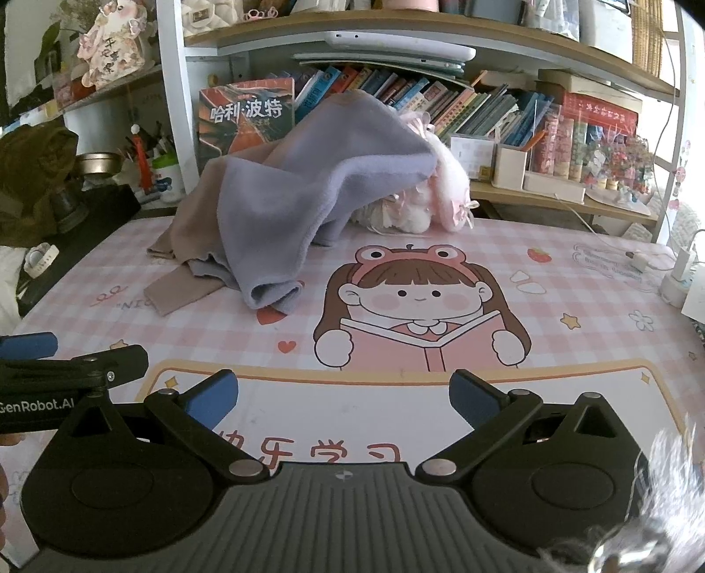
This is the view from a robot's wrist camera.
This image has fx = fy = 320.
> What's the range from the camera to the pink-and-white plush toy at (440,198)? Give it in centimeters. Round it. Just the number.
41
